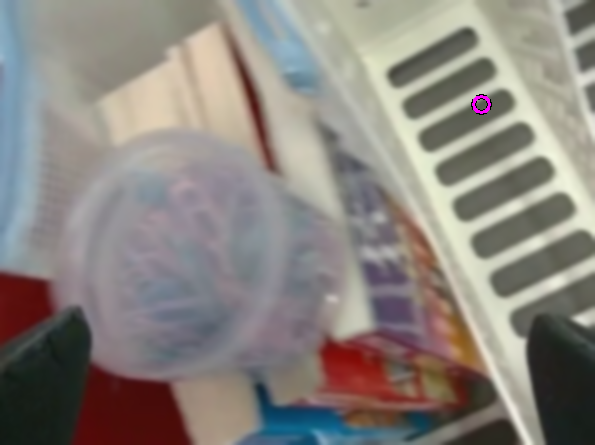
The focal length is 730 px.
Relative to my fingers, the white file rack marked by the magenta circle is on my right.
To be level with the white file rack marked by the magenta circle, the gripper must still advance 245 millimetres.
